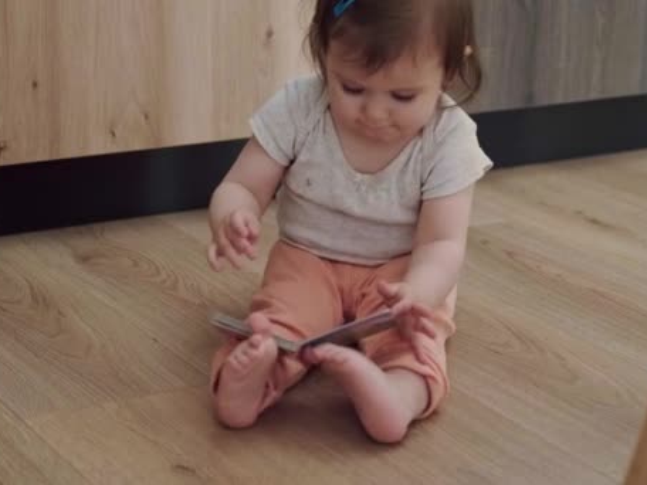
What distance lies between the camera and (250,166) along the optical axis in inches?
58.1

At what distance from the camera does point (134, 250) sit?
70.6 inches

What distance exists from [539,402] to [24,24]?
77cm

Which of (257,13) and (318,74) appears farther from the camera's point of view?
(257,13)

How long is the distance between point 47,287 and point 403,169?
1.61ft

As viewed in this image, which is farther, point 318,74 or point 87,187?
point 87,187

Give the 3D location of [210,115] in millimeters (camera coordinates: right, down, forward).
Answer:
(-152, -171, 1832)

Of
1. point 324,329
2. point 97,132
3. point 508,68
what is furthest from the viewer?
point 508,68

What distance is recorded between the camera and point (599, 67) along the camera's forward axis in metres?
2.17

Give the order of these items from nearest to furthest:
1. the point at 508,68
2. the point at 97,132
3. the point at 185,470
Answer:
the point at 185,470, the point at 97,132, the point at 508,68

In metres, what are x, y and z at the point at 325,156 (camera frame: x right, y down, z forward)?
(0.00, -0.09, 1.45)

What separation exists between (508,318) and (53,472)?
2.00 ft

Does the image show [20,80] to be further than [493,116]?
No

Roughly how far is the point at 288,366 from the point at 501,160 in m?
0.98

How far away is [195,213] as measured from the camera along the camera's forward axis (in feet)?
6.45

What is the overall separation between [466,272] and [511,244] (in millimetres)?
142

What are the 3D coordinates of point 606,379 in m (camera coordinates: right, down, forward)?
(0.30, 0.15, 1.43)

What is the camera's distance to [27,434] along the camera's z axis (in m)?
1.28

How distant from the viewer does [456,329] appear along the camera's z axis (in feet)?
5.11

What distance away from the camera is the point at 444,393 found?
1.35 m

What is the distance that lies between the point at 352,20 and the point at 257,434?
1.34 feet

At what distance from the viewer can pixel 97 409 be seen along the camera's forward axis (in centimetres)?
134

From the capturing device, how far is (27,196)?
73.0 inches
